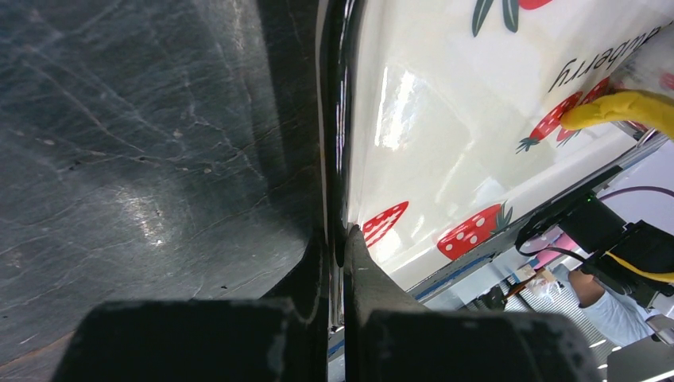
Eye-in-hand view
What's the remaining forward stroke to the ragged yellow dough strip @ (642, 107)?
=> 6.6 cm or so.
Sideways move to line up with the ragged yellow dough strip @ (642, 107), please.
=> Just about 15.9 cm to the right.
